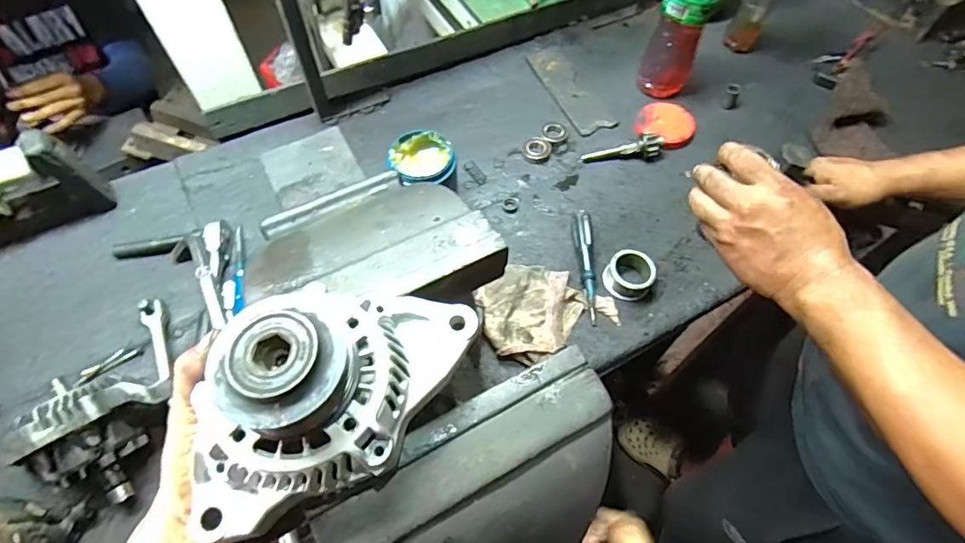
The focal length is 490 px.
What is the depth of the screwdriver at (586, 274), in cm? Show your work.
Edges: (581, 210), (592, 325)
Physical size parallel to the image plane ≈ 15.7 cm
Size in pixels = sqrt((592 - 581)^2 + (325 - 210)^2) = 116 px
Distance from the camera = focal length * physical size / size in pixels = 490 * 15.7 / 116 = 66.3 cm
